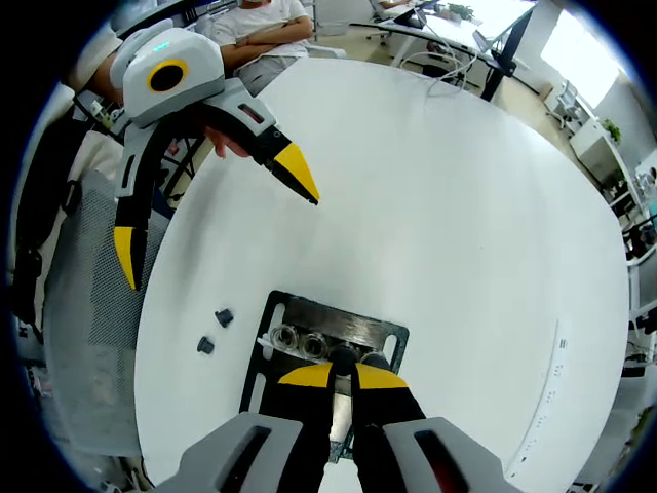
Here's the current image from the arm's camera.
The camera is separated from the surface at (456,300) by 20 centimetres.
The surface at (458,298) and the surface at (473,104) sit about 42 centimetres from each other.
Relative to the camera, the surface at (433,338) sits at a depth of 19 centimetres.
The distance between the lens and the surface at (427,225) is 22 centimetres.
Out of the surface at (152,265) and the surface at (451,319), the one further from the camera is the surface at (152,265).
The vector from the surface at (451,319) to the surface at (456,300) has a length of 2 centimetres.
